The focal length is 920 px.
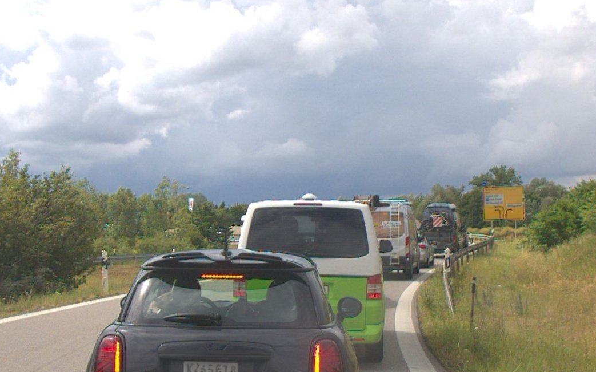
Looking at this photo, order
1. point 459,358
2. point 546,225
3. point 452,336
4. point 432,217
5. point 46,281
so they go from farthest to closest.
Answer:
point 546,225 > point 432,217 > point 46,281 > point 452,336 > point 459,358

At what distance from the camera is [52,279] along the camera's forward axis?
30.6m

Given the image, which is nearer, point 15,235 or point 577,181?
point 15,235

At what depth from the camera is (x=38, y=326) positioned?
603 inches

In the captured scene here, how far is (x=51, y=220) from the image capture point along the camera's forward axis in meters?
33.1

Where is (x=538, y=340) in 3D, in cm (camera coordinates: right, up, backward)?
(342, -211, -1321)

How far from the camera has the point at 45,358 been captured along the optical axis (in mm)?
11380

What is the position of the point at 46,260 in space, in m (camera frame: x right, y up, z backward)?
(-8.23, -2.32, -29.78)

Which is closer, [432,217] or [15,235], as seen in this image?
[15,235]

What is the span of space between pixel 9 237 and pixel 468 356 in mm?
20436

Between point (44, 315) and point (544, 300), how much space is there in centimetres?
1069

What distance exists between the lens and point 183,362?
527cm

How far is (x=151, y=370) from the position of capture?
203 inches

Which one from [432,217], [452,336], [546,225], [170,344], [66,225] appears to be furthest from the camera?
[546,225]

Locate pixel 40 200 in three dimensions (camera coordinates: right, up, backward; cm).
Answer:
(-830, -44, -2942)

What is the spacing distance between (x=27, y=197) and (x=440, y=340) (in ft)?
70.0

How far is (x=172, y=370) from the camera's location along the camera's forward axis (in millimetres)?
5152

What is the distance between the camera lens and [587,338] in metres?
14.8

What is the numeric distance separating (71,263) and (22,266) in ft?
6.63

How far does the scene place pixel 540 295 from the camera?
2243cm

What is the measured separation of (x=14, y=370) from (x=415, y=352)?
5.22m

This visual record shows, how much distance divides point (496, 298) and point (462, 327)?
829 cm

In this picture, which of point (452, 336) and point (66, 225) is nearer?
point (452, 336)
